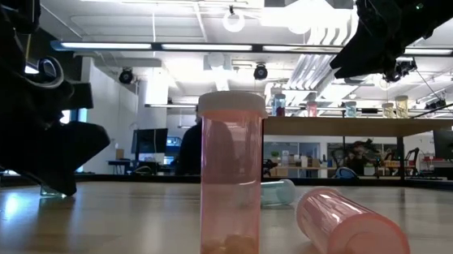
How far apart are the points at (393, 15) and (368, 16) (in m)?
0.132
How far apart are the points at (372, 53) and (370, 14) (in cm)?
9.7
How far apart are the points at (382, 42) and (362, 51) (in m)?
0.028
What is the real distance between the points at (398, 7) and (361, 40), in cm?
7.3
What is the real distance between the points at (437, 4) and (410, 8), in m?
0.032
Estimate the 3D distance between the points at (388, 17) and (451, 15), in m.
0.124
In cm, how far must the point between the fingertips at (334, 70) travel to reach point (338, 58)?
3.1
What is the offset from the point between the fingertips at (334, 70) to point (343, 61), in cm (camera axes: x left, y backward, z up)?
-0.4, 3.5, 0.4
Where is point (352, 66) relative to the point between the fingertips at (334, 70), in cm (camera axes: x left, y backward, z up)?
-3.5, -0.9, 1.0
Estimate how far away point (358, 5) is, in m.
0.439
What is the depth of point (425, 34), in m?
0.401
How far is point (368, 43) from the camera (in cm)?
39.8
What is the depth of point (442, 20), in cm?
38.2
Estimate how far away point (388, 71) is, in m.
0.472
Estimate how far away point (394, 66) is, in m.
0.460
